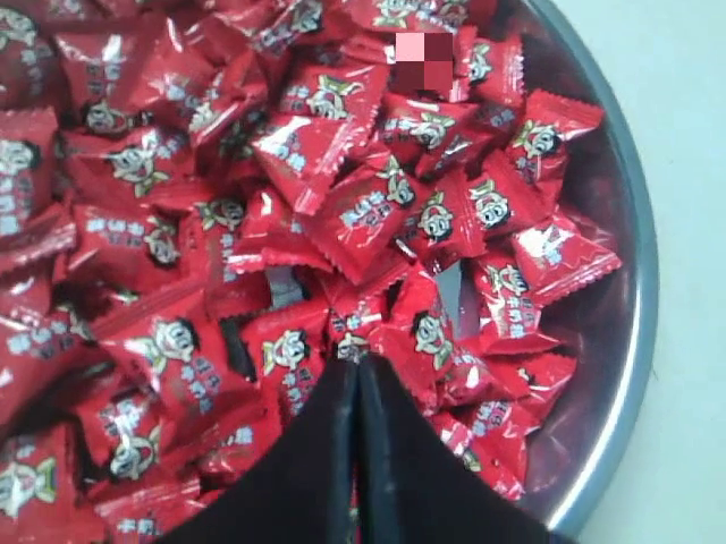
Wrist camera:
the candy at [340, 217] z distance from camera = 16.1 cm
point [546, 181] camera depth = 18.5 cm
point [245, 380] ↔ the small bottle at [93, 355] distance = Not in view
